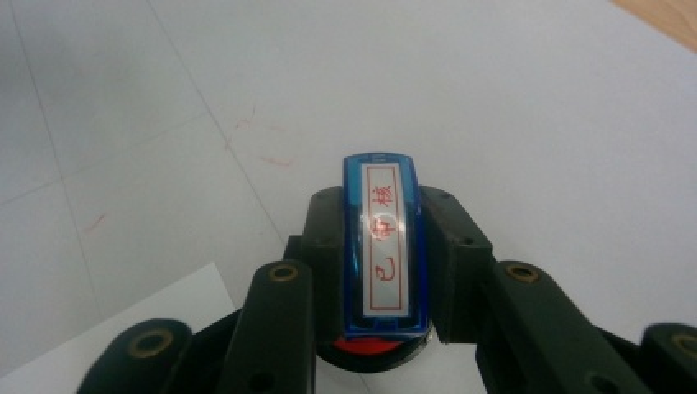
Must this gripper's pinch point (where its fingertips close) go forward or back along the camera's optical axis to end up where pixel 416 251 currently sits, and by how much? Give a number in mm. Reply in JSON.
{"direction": "back", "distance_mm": 27}

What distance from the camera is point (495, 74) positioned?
23.7 centimetres

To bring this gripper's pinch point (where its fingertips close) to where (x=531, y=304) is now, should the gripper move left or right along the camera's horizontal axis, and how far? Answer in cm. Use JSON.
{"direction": "right", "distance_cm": 2.3}

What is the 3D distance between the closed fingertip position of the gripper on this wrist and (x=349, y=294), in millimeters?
34

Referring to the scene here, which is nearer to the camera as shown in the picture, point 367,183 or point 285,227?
point 367,183

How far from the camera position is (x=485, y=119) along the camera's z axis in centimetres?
22.0

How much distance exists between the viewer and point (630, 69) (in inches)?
9.34

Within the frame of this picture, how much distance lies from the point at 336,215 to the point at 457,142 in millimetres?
147

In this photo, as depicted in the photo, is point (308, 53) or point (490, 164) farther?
point (308, 53)

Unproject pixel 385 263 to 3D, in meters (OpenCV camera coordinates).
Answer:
(0.009, 0.016, 0.084)

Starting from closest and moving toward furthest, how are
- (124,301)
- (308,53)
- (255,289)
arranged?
(255,289) < (124,301) < (308,53)

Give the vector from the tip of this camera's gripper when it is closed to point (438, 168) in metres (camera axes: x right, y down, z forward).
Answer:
(0.043, -0.023, 0.092)

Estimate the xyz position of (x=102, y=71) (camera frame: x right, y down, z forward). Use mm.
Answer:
(-169, -87, 245)

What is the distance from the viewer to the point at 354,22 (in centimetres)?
26.4

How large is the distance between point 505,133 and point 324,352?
161 mm

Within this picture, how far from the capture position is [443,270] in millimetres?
77

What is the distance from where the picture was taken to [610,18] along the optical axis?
0.261 m

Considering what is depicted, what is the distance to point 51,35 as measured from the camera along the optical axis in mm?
262

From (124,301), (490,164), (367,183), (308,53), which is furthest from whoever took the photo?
(308,53)

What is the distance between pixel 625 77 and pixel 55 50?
396 mm

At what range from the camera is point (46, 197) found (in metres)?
0.200

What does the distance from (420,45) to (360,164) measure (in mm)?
193

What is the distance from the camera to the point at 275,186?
7.90 inches

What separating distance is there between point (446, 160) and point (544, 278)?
143 millimetres

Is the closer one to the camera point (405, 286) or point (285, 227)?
point (405, 286)

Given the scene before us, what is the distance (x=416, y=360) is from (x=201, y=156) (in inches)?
6.32

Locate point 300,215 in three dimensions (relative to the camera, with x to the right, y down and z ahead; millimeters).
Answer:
(-26, 10, 191)
